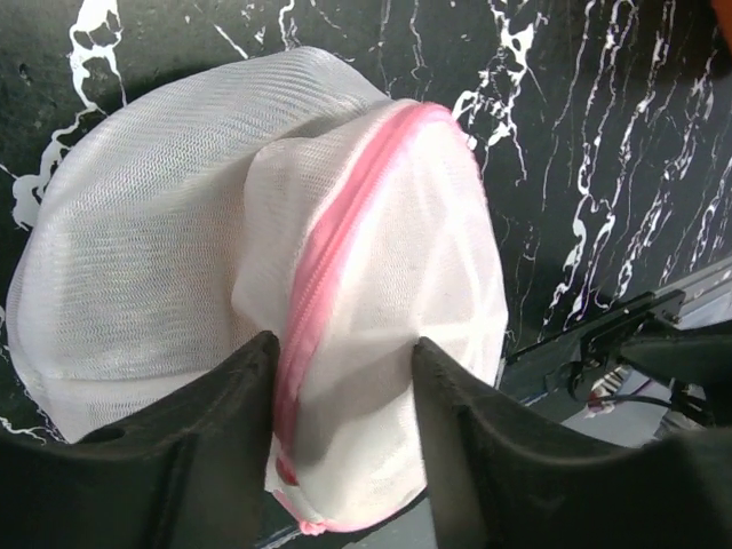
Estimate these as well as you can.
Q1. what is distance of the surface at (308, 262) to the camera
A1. The camera is 11.9 centimeters from the surface at (308, 262).

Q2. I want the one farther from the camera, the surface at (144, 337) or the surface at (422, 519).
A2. That's the surface at (422, 519).

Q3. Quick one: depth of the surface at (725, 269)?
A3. Roughly 67.3 centimeters.

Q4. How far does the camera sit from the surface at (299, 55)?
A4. Approximately 15.5 centimeters.

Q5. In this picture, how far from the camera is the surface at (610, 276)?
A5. About 47.6 centimeters from the camera.

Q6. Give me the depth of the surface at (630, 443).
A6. 74.2 centimeters or so.

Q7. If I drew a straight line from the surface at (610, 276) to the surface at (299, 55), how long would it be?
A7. They're about 41.5 centimeters apart.

